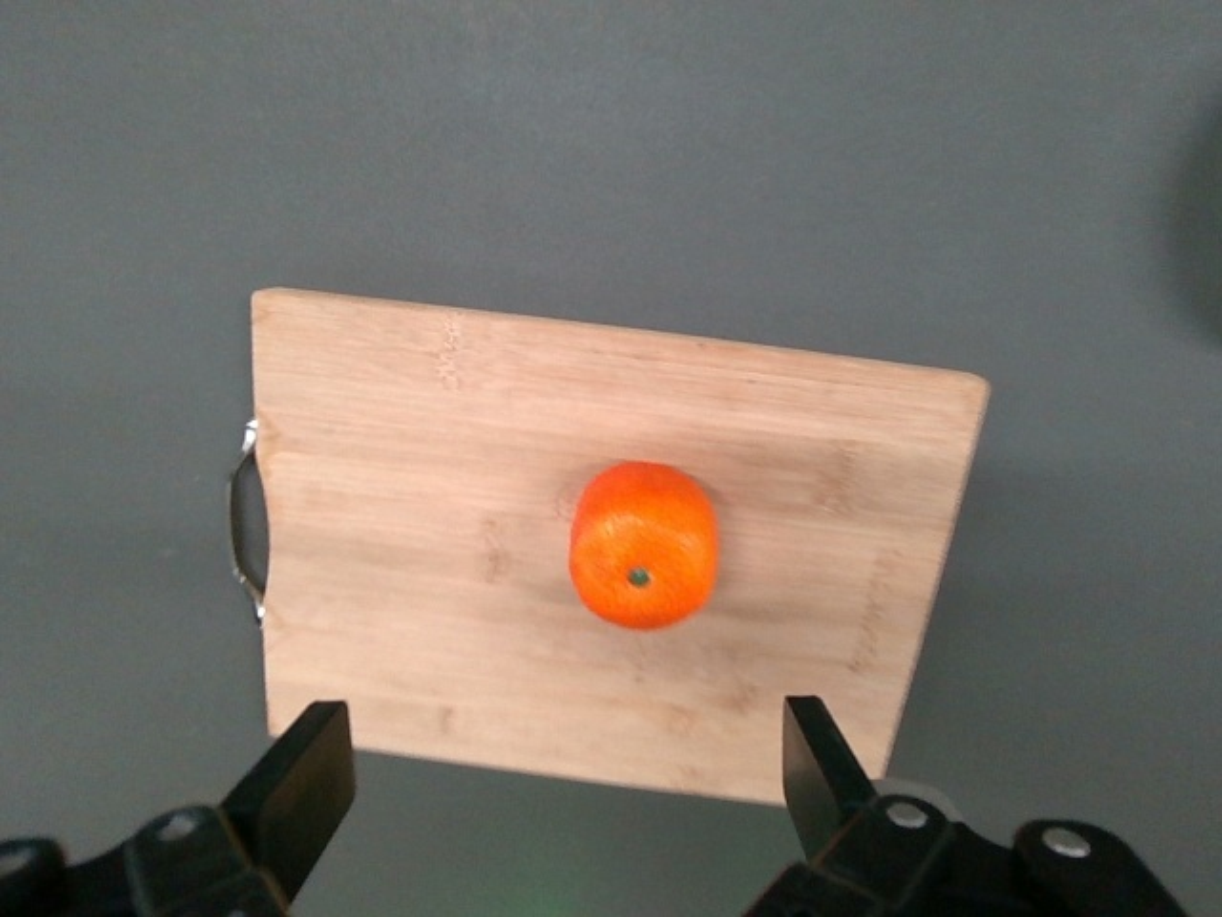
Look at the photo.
Prompt: Held at the same distance in front of a wrist camera, which would block less of the view, the wooden cutting board at [434, 438] or the orange at [642, 539]?
Response: The orange.

Prompt: Is it a mistake to try to cover the wooden cutting board at [434, 438] with a cloth cut exactly to the outline of the orange at [642, 539]?
Response: Yes.

